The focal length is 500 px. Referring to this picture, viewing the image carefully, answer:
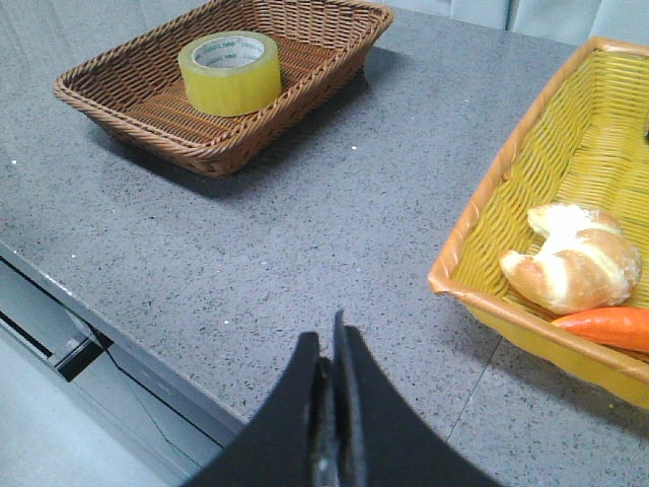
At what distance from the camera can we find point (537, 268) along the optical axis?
332mm

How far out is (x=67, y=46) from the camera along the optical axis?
2.455ft

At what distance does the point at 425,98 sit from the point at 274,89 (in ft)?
0.58

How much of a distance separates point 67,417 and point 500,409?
1.08m

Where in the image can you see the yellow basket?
[487,294]

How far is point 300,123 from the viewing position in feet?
1.86

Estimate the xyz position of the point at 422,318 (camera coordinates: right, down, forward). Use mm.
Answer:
(75, 64, 373)

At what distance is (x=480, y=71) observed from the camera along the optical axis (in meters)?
0.63

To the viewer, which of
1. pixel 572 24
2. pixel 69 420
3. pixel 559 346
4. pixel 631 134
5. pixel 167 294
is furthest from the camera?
pixel 69 420

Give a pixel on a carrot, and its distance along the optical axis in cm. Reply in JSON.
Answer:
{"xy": [608, 327], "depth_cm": 31.5}

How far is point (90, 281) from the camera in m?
0.42

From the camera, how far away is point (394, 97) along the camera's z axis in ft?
1.95

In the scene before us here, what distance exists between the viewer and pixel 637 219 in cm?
42.4

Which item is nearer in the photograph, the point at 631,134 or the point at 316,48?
the point at 631,134

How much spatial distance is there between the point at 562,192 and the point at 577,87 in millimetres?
118

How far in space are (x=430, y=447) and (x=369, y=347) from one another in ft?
0.97

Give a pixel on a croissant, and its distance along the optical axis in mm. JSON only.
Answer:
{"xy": [573, 259], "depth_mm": 330}

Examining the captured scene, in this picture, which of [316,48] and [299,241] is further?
[316,48]

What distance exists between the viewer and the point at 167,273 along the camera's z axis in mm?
420

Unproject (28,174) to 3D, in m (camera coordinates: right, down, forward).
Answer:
(-0.307, -0.061, 0.529)
